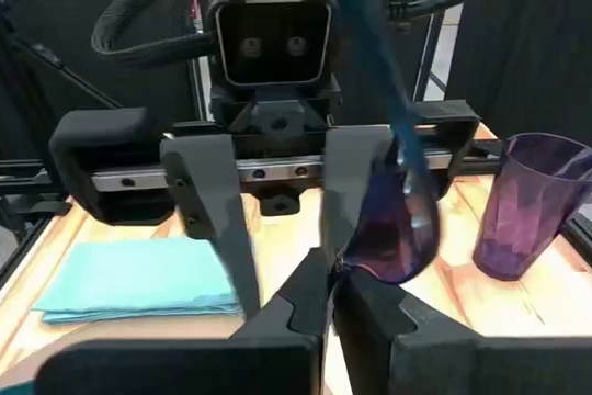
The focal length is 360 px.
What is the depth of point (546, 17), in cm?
114.8
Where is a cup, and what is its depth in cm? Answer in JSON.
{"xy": [513, 226], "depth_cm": 38.5}
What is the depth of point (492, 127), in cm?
141.2
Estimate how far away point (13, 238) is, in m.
1.67
